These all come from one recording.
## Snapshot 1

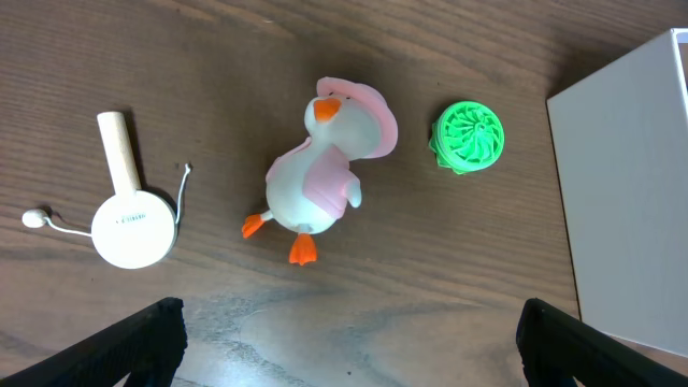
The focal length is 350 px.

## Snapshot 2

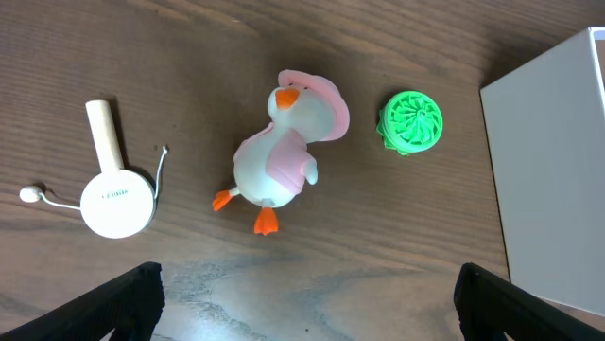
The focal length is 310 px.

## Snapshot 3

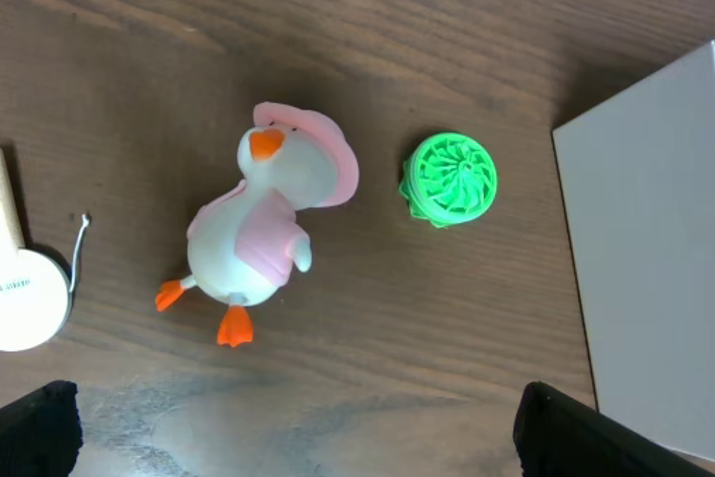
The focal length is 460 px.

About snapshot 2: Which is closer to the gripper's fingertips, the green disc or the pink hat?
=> the pink hat
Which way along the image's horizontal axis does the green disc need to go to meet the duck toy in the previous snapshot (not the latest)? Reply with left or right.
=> left
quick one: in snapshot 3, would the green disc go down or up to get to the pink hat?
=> up
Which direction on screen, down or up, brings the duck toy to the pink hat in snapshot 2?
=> up
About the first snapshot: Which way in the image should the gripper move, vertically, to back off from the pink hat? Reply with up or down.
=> down
